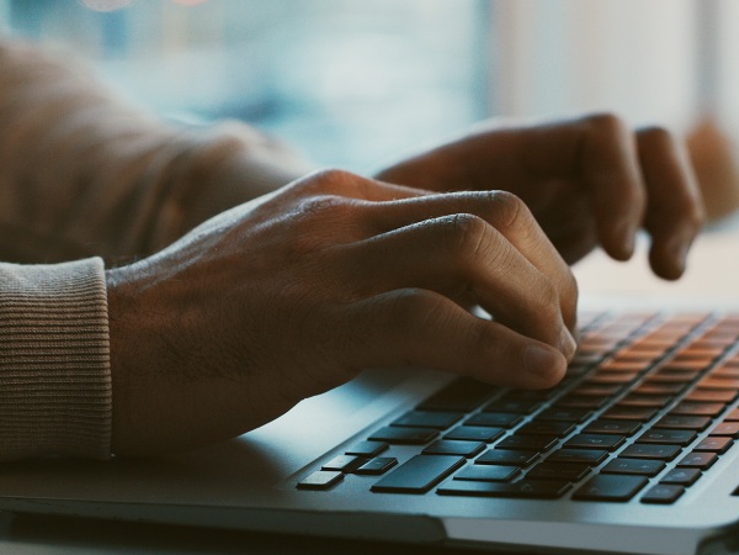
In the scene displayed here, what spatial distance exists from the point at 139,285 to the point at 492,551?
0.59 ft

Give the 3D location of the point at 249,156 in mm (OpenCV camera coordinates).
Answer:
(-77, -78, 784)

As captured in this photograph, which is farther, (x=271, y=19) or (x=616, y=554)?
(x=271, y=19)

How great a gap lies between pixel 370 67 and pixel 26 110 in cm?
354

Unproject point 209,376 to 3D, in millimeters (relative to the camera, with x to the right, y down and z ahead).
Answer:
(-61, 38, 468)

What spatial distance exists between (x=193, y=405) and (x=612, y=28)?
2.43 metres

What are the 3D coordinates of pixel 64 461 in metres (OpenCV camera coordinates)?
(-0.12, 0.07, 0.48)

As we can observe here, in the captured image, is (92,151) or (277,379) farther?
(92,151)

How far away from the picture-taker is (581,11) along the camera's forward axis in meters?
2.71

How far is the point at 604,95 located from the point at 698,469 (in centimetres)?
238

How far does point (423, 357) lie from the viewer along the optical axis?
1.49 ft

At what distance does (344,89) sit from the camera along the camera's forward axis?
4.34 metres

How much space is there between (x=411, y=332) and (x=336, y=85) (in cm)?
396

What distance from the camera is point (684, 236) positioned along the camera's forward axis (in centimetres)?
75

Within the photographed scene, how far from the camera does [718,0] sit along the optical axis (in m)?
2.75

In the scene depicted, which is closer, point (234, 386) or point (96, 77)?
point (234, 386)

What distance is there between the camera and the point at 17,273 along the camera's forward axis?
50 cm

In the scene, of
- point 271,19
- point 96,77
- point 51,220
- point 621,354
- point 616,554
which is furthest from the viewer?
point 271,19

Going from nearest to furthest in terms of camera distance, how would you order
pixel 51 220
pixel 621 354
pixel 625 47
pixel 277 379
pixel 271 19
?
pixel 277 379 < pixel 621 354 < pixel 51 220 < pixel 625 47 < pixel 271 19

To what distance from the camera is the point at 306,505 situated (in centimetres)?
40

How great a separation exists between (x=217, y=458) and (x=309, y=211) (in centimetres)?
10

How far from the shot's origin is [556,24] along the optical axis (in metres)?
2.68

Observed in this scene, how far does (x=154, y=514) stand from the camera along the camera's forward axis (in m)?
0.42
